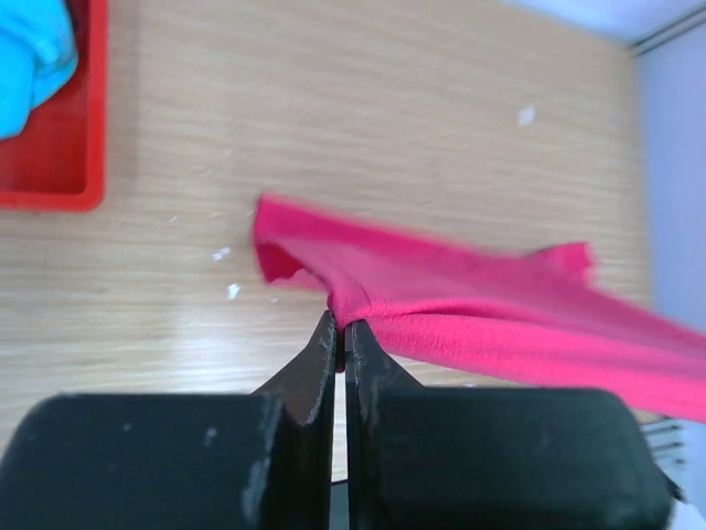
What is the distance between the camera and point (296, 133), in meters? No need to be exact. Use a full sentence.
Along the camera's viewing axis, point (296, 133) is 0.52 meters out.
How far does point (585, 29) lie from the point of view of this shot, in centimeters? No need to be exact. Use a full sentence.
Along the camera's viewing axis, point (585, 29) is 78 centimeters out.
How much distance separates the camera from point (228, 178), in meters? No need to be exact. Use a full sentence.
In this image, the depth of point (228, 178) is roughly 0.49 meters.
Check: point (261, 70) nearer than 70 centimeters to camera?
Yes.
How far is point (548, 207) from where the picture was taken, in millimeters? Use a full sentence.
Point (548, 207) appears at a camera distance of 695 millimeters.
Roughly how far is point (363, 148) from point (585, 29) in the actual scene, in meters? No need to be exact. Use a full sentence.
As the crow flies, point (363, 148) to point (585, 29) is 0.54 meters.
